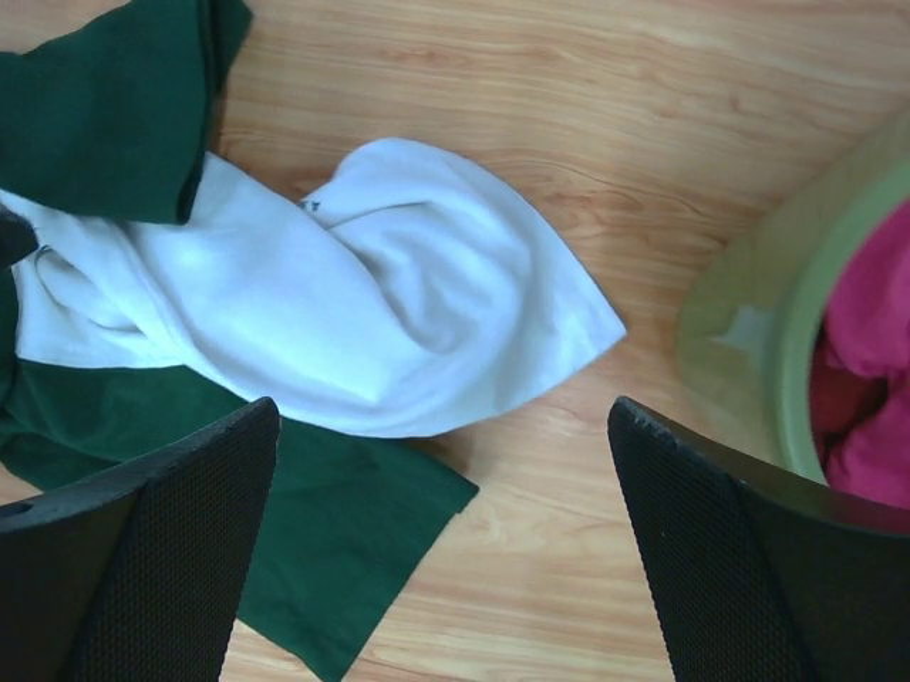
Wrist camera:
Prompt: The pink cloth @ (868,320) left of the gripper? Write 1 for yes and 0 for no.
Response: 0

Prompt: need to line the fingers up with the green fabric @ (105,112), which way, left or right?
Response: Left.

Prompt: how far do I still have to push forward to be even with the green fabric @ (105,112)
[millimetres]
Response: 204 millimetres.

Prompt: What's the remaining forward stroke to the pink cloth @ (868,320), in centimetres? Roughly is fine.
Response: Roughly 7 centimetres.

